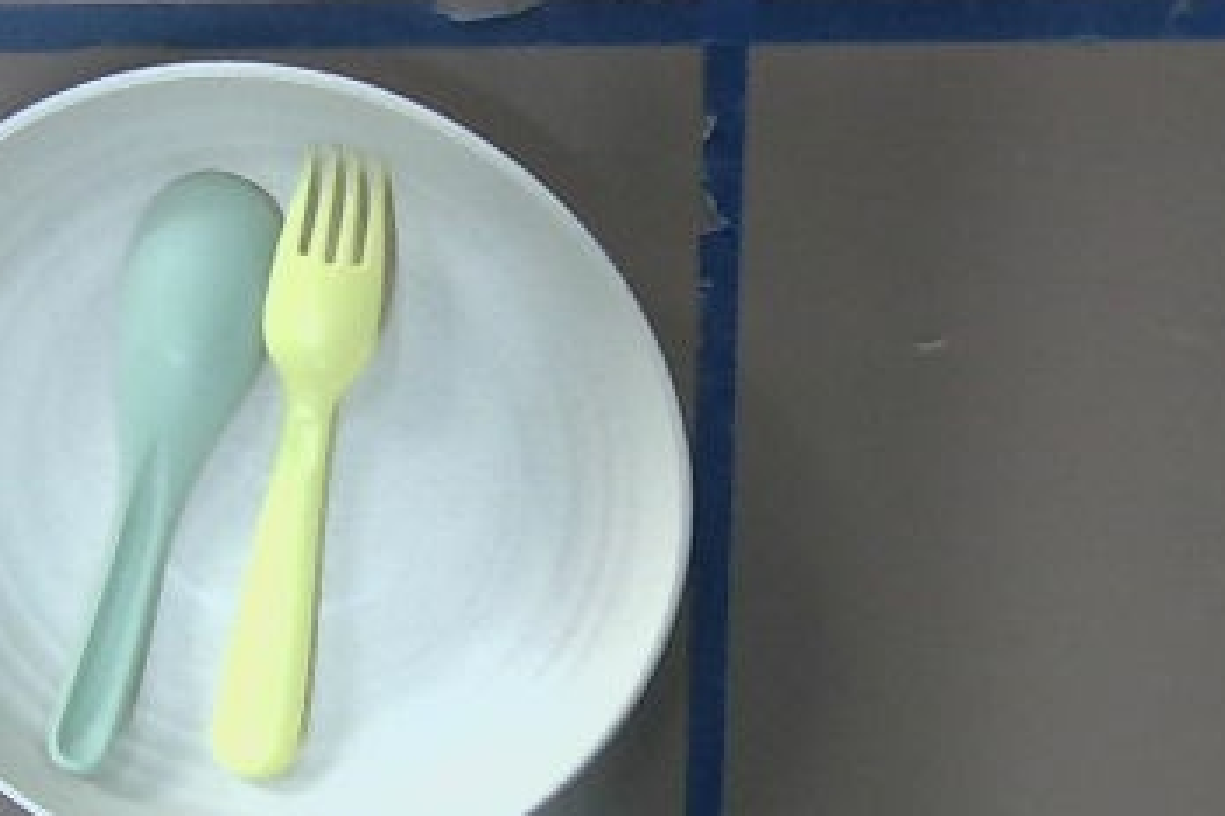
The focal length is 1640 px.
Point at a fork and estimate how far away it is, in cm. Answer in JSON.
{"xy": [320, 320], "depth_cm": 36.5}
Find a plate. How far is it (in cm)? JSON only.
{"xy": [505, 558], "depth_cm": 40.3}
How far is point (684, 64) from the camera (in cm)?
36.3
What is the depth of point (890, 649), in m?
0.42
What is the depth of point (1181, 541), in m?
0.41
